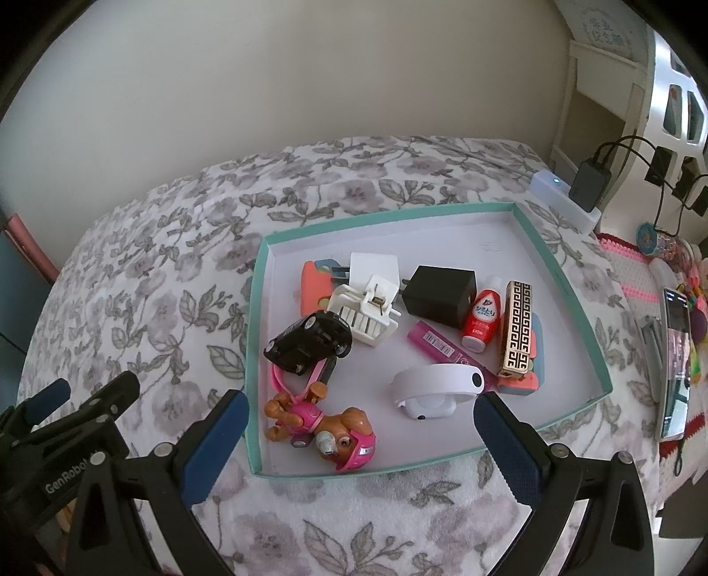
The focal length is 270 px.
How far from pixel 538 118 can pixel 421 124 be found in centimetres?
26.8

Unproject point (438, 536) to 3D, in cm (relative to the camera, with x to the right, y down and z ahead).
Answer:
(5.7, 16.2, 14.1)

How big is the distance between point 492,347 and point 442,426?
0.251ft

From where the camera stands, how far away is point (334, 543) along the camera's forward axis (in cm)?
14.6

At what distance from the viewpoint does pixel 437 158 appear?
372 millimetres

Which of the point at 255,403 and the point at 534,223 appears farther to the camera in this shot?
the point at 534,223

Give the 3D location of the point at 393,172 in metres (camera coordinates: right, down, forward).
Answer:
(0.050, -0.204, 0.358)

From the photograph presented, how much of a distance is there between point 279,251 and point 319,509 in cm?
25.5

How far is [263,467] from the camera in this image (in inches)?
7.13

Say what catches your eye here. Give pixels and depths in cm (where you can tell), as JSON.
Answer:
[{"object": "teal-rimmed white tray", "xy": [261, 284], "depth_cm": 25.2}, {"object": "pink crochet mat", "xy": [637, 275]}, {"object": "pink tube", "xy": [443, 350], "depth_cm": 20.3}, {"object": "black adapter", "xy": [591, 182]}, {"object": "black charger cube", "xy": [438, 293], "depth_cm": 20.2}, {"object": "gold patterned case", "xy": [518, 328], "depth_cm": 17.7}]

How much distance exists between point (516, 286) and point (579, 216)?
0.705 feet

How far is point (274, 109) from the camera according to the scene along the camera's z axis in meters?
0.415

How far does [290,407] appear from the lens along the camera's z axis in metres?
0.176

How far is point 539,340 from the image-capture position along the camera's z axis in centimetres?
19.2

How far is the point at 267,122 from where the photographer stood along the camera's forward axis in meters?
0.437

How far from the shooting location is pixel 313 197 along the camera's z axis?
340mm

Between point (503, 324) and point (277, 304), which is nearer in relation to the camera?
point (503, 324)

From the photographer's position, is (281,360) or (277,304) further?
(277,304)
